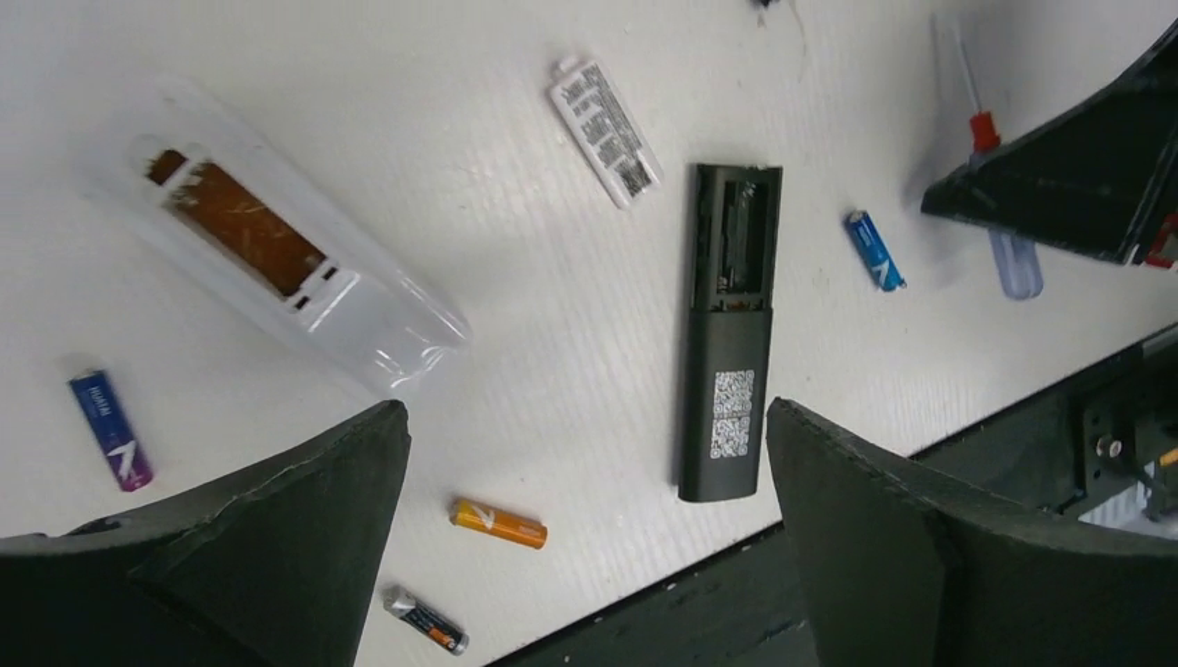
<question>Trimming one side off the image so that the blue-and-purple battery at (113, 428) stays in, which side goes, the left or right?</question>
<answer>right</answer>
<question>Which side of centre would the blue battery at (874, 250) appear on in a copy of this photo wrongly mirrored left-to-right once, left or right?</question>
<answer>left</answer>
<question>With pixel x increasing to the right, is the image centre's x minus the blue battery at (874, 250)'s x-coordinate positive or negative?</question>
<answer>negative</answer>
<question>If the arm must stay on the far side of the black remote at (731, 334) from the dark battery at (427, 621), which side of the black remote at (731, 334) should it be on, left or right?</question>
<answer>right</answer>
<question>After a 90-degree counterclockwise rotation of the image, is the blue-and-purple battery at (113, 428) positioned above or below the black remote at (731, 334)?</question>
<answer>below</answer>
